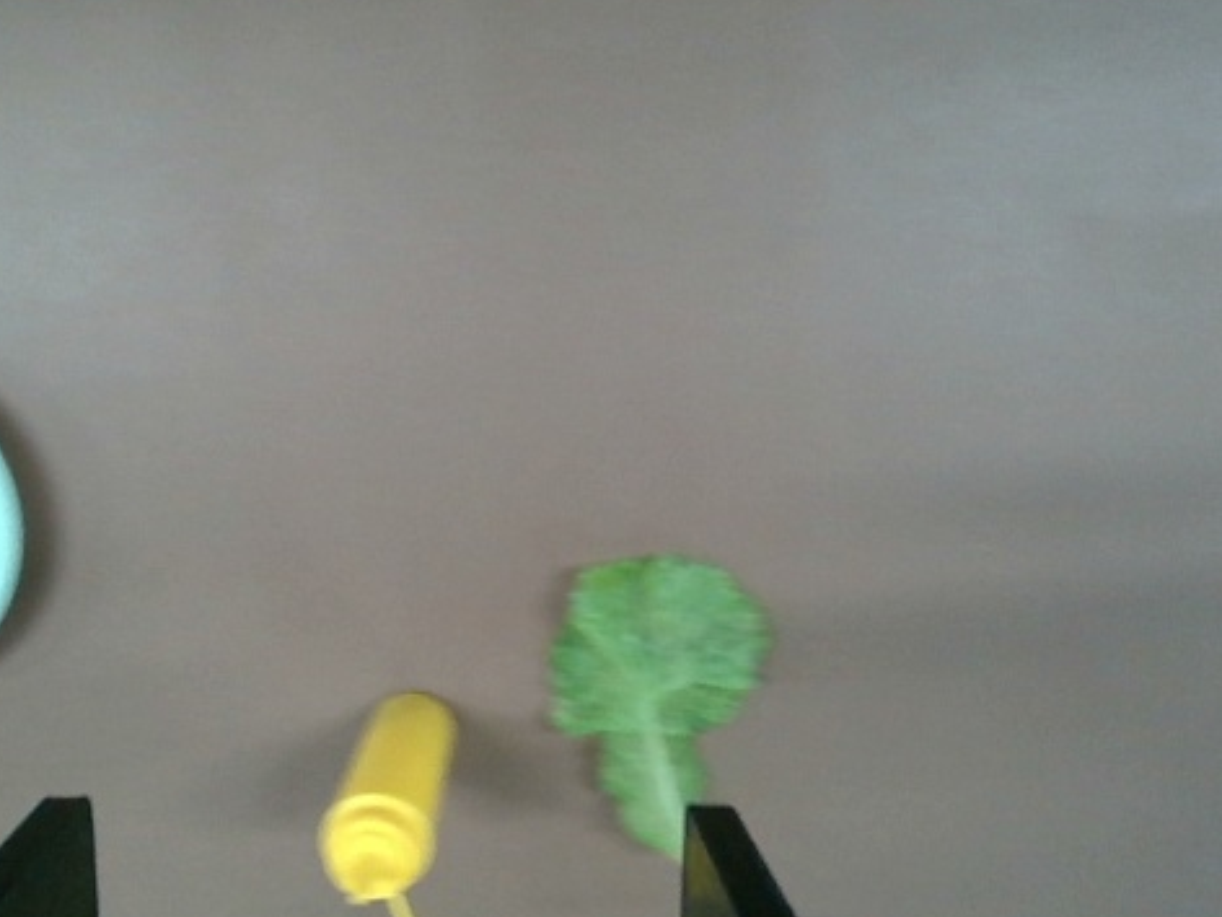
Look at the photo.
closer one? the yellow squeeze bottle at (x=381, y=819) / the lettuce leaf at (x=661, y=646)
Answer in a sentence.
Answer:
Comparing the yellow squeeze bottle at (x=381, y=819) with the lettuce leaf at (x=661, y=646), the nearer to the camera is the yellow squeeze bottle.
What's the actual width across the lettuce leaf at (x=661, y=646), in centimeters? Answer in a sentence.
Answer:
Measured across, the lettuce leaf at (x=661, y=646) comes to 10.2 centimeters.
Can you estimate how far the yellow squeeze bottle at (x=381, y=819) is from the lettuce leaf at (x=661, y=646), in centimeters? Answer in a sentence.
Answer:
The 3D distance between the lettuce leaf at (x=661, y=646) and the yellow squeeze bottle at (x=381, y=819) comes to 18.7 centimeters.
